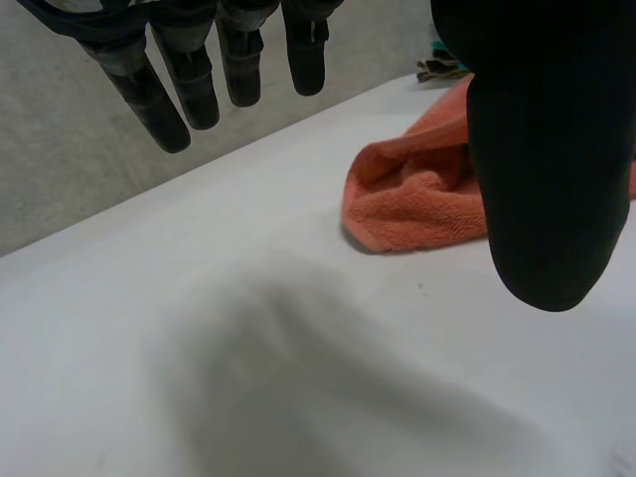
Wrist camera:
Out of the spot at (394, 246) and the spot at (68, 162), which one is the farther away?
The spot at (68, 162).
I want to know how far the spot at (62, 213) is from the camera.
Approximately 558 millimeters.
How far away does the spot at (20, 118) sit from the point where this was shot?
Around 503 millimeters.
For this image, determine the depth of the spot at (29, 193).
Estimated at 529 millimeters.
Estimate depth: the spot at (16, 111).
Looks like 498 millimeters.
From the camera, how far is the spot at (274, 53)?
I'd say 715 millimeters.
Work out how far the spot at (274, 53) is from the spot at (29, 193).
Approximately 461 millimeters.
